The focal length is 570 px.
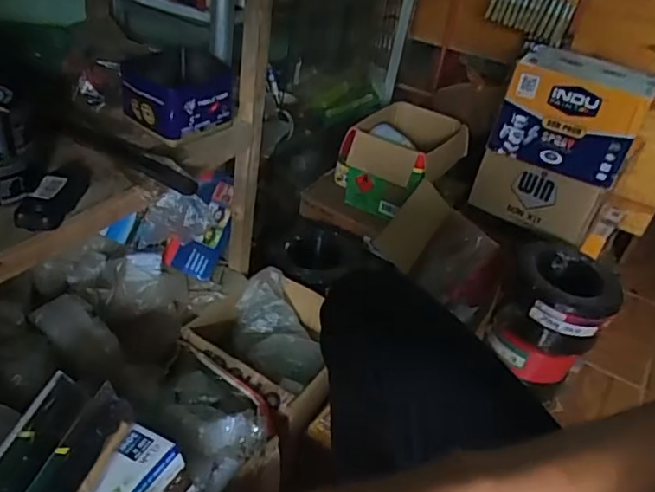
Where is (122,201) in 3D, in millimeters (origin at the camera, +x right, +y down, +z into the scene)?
(-273, -59, 739)

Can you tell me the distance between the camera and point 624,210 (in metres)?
1.687

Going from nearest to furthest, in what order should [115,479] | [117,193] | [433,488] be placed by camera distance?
[433,488], [115,479], [117,193]

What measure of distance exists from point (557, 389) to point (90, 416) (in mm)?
1078

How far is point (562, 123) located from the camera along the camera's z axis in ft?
4.211

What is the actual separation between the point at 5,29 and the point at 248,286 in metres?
0.613

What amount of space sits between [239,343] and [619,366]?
0.948 meters

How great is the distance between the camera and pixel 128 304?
39.40 inches

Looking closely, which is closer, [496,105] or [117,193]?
[117,193]

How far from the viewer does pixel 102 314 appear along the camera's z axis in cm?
93.9

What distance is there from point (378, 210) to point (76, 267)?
70.6cm

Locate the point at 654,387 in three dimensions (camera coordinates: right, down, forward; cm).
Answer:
(75.7, 33.0, 138.9)

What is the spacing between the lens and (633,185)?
65.29 inches

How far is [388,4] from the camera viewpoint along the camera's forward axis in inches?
63.74

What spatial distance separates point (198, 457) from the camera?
32.28 inches

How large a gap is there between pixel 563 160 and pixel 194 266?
0.854m

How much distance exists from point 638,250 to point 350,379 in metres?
1.584

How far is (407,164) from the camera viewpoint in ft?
4.263

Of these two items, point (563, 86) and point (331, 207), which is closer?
point (563, 86)

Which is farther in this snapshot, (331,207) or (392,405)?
(331,207)

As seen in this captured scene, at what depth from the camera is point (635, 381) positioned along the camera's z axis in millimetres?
1444

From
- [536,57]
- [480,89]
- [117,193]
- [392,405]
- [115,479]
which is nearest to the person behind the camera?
[392,405]

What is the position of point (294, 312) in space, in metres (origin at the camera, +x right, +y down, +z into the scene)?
(-0.069, 0.137, 1.174)
